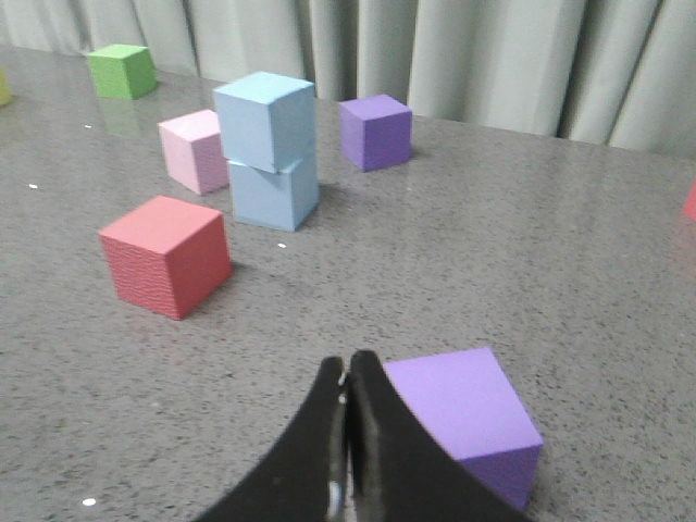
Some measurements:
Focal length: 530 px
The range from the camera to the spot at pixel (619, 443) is 30.3 centimetres.
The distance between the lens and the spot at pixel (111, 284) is 42.8 centimetres.
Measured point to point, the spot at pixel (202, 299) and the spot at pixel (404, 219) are 20.0 centimetres apart.
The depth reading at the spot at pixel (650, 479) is 28.5 centimetres.
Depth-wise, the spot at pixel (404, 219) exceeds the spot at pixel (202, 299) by 9.3 centimetres.
